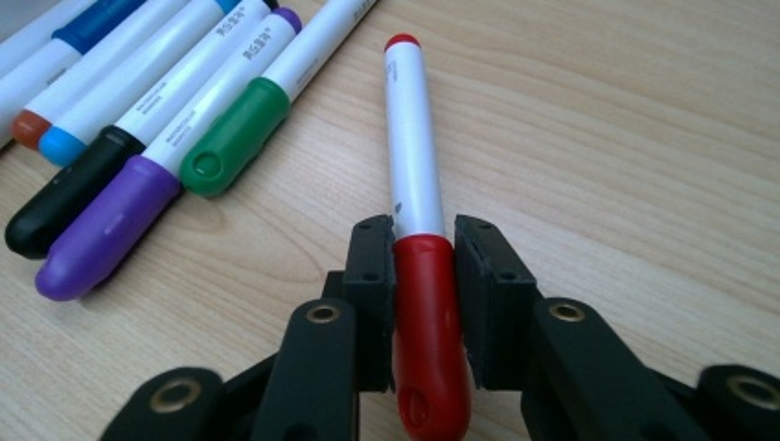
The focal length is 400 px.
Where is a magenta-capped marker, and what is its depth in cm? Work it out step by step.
Location: (91, 248)
Endpoints: (83, 213), (125, 251)
Apparent size = √((125 − 83)² + (251 − 213)²) = 57 px
Real size ≈ 1.6 cm
Distance from the camera = focal length × real size ÷ apparent size = 400 × 1.6 ÷ 57 = 11.2 cm
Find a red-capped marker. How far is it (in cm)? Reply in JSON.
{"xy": [429, 355], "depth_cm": 7.9}
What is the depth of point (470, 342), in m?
0.080
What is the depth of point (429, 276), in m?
0.088
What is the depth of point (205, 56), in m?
0.153
